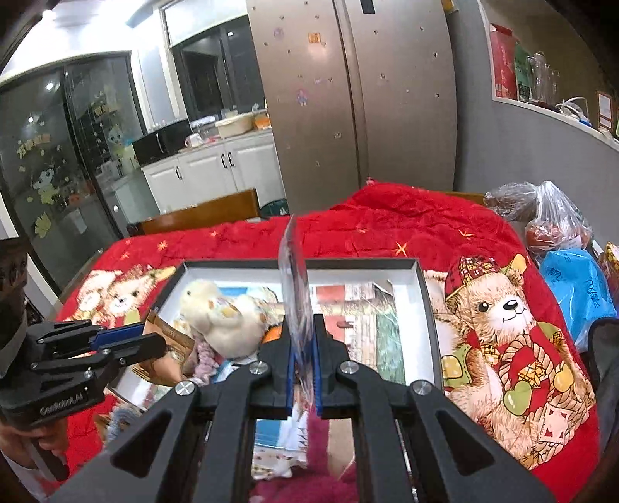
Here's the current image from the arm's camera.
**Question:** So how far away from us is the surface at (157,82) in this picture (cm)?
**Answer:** Approximately 143.5 cm.

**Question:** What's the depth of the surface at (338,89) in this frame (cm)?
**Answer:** Approximately 83.8 cm.

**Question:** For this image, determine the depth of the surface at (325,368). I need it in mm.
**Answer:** Approximately 80 mm.

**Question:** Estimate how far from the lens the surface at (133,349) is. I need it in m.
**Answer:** Approximately 0.126 m.

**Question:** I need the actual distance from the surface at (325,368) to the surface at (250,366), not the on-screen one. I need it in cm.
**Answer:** Approximately 2.7 cm.

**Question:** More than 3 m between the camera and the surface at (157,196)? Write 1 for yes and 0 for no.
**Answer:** 0

